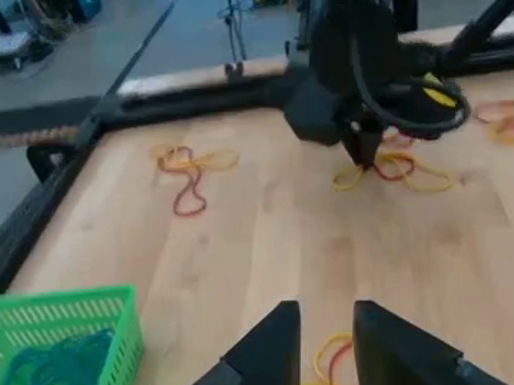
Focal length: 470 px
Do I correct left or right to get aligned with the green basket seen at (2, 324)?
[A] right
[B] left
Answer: B
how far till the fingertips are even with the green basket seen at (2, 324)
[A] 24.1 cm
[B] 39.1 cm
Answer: A
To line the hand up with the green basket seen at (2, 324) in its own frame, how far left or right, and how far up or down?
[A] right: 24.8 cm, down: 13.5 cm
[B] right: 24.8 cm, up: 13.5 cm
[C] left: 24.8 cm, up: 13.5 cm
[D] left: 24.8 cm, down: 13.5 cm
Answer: D
